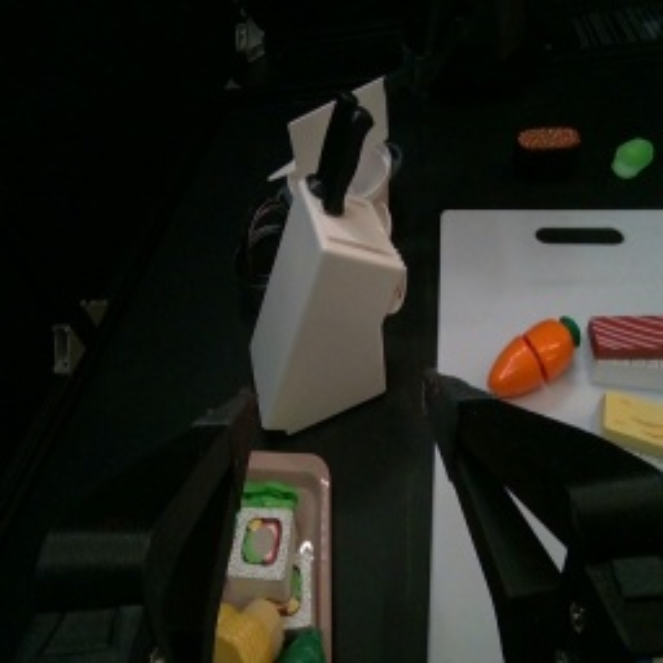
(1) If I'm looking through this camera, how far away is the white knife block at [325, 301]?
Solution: Roughly 298 millimetres
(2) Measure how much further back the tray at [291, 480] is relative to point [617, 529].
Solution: Roughly 257 millimetres
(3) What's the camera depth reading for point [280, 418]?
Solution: Roughly 346 millimetres
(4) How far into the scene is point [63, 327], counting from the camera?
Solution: Roughly 473 millimetres
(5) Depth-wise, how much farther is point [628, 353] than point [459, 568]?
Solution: Roughly 55 millimetres
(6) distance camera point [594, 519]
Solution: Roughly 71 millimetres
